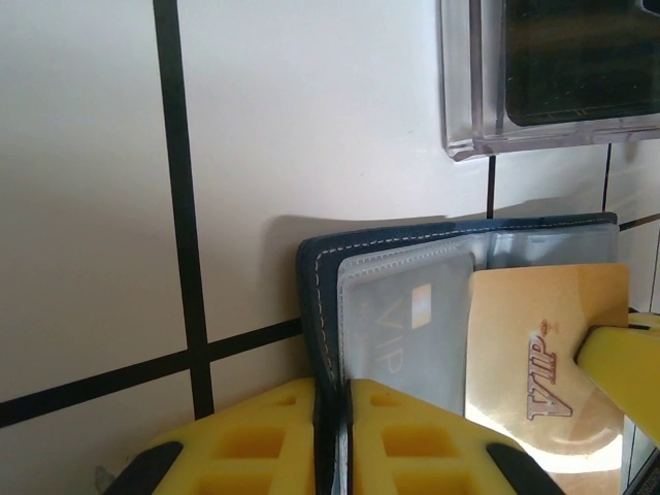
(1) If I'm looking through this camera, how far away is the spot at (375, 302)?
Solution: 9.5 centimeters
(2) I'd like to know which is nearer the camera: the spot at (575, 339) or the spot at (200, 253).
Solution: the spot at (200, 253)
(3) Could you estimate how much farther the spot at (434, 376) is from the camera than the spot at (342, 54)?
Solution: 2.4 centimeters
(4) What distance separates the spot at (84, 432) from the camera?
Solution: 6.8 centimeters
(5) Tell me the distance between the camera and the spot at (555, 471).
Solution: 13.2 centimeters
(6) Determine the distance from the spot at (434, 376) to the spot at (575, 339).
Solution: 5.4 centimeters
